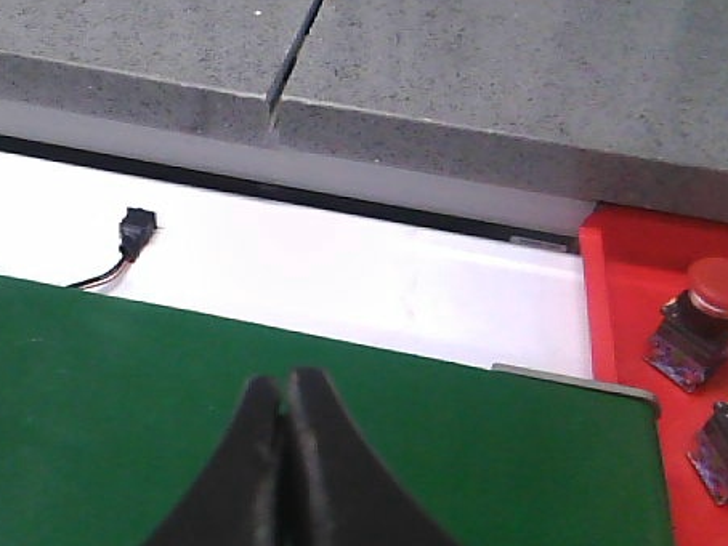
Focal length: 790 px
In which direction, rightward or leftward from the camera, would a sideways sweep of the red button at 727,285 bring it into contact with the small black plug at 140,223? Answer in JSON.
=> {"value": "leftward"}
Suppose a coordinate system puts the red button at 727,285 at a lower x than the small black plug at 140,223. Toward which image side, left or right, does x increase? Answer in JSON.
=> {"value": "left"}
